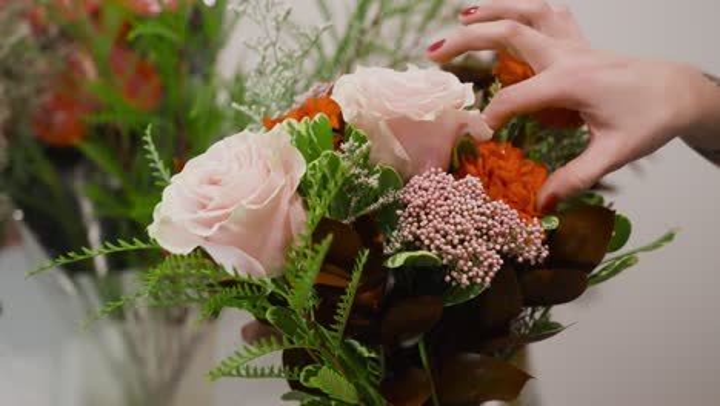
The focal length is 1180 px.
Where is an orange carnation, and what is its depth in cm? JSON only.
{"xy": [506, 176], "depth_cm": 59.5}
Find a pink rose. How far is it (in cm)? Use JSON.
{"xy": [410, 116], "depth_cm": 57.8}
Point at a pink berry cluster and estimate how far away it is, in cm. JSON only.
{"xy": [465, 228], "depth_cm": 56.4}
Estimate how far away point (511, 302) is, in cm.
58.1
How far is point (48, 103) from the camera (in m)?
0.678
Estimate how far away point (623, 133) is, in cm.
61.4
